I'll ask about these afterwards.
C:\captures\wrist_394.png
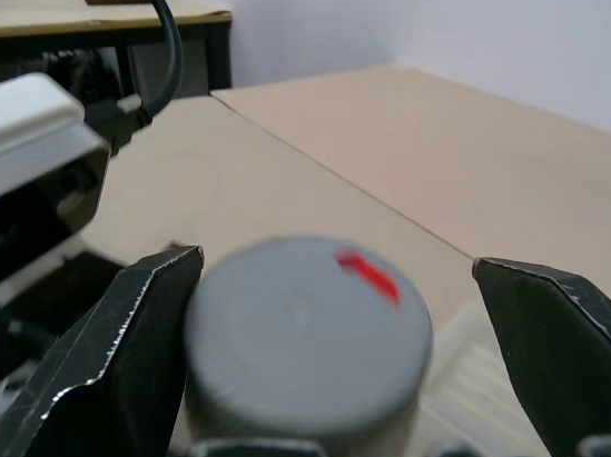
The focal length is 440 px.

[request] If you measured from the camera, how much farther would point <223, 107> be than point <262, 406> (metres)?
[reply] about 0.561 m
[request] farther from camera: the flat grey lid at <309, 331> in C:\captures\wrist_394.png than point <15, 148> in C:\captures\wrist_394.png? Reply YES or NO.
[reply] NO
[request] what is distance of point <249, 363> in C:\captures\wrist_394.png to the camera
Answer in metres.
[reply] about 0.077 m
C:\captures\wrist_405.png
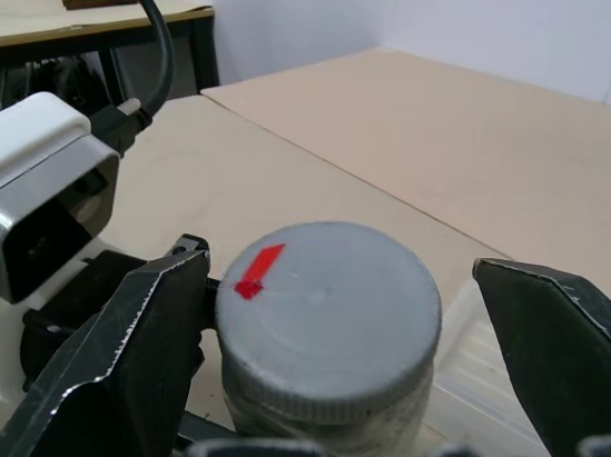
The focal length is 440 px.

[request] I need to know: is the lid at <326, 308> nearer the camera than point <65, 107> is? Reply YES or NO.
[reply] YES
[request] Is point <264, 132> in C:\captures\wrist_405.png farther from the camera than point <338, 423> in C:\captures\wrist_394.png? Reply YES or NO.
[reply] YES
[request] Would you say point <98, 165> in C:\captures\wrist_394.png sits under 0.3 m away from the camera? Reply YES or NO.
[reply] YES
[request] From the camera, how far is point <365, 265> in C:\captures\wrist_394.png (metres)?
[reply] about 0.097 m
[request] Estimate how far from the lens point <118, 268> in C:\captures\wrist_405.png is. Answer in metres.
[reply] about 0.163 m
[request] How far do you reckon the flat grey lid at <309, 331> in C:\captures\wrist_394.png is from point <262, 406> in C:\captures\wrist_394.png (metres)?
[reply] about 0.017 m
